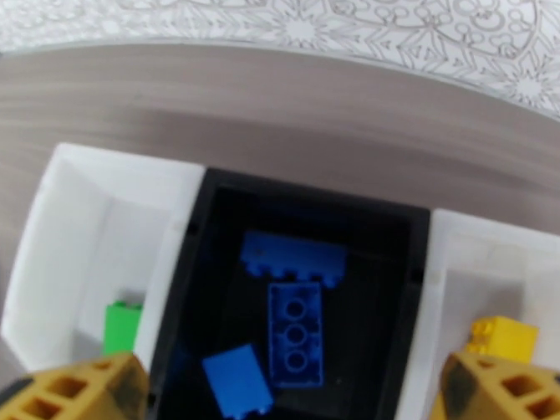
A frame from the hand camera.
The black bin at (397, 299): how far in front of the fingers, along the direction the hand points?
6.4 centimetres forward.
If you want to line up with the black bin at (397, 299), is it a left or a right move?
Should be right.
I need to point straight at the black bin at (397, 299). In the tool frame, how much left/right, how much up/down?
The gripper should go 4.6 centimetres right and 3.0 centimetres down.
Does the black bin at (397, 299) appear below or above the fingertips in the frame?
In the frame, the black bin at (397, 299) is above the fingertips.
